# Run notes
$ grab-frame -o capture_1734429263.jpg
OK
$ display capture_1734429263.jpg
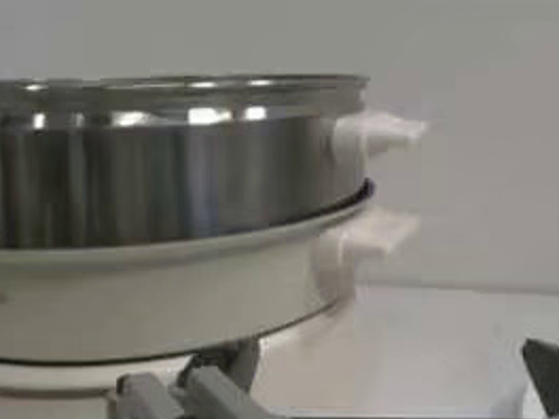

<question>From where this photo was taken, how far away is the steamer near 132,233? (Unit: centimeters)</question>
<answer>32.1 cm</answer>
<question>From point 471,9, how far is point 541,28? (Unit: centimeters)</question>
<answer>6.7 cm</answer>
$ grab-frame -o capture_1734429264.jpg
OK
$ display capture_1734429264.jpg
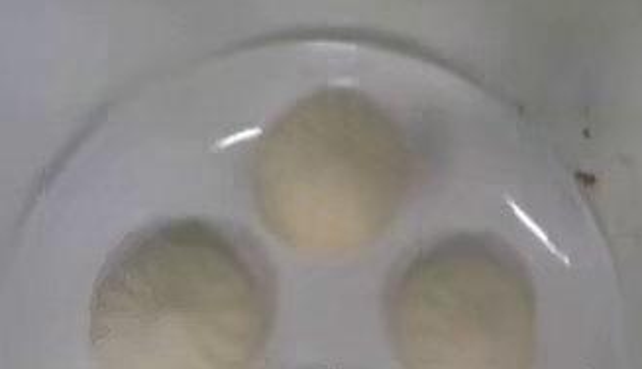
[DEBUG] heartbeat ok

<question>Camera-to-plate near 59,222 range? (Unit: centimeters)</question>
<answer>32.2 cm</answer>
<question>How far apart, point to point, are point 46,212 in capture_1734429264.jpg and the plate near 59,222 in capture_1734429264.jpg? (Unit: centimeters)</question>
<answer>0.7 cm</answer>
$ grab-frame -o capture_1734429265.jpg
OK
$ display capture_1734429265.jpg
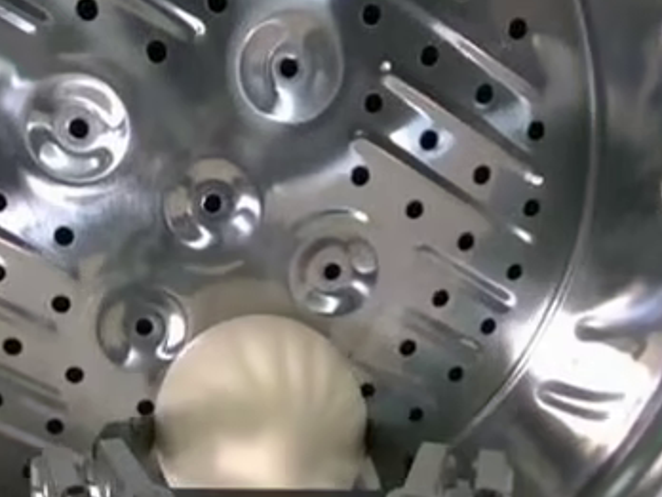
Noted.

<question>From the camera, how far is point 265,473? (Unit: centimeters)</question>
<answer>23.4 cm</answer>
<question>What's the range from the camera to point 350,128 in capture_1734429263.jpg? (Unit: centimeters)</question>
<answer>37.9 cm</answer>
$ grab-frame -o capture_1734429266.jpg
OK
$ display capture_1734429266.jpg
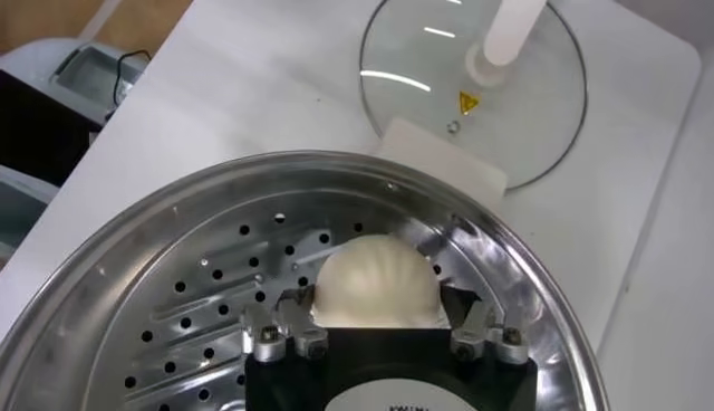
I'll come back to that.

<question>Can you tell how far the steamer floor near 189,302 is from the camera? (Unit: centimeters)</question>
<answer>23.5 cm</answer>
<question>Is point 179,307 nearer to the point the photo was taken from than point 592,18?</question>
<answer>yes</answer>
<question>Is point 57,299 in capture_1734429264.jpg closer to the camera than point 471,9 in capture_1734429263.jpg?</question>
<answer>yes</answer>
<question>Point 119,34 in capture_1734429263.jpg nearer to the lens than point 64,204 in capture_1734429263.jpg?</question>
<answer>no</answer>
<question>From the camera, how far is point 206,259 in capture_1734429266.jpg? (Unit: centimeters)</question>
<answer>24.0 cm</answer>
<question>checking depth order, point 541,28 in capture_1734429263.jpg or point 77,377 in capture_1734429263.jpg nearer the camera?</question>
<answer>point 77,377 in capture_1734429263.jpg</answer>
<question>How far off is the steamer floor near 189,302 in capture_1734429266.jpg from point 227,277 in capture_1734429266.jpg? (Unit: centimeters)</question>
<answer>2.8 cm</answer>
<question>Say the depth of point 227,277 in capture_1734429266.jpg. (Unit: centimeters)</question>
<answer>24.0 cm</answer>
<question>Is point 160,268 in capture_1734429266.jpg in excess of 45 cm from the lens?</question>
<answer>no</answer>
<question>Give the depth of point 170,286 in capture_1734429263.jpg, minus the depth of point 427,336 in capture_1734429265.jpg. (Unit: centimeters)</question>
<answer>8.6 cm</answer>
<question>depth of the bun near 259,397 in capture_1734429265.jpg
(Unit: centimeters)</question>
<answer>23.8 cm</answer>
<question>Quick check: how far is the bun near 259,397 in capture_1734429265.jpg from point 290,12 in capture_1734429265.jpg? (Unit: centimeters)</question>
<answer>13.8 cm</answer>
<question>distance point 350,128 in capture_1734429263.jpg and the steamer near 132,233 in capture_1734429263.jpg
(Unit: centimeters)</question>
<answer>13.2 cm</answer>
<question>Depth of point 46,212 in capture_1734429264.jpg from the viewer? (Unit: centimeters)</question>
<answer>32.0 cm</answer>
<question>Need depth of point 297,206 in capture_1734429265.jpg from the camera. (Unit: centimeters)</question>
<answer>22.1 cm</answer>
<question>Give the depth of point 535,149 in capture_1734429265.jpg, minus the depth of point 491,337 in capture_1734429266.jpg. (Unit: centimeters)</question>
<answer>8.3 cm</answer>
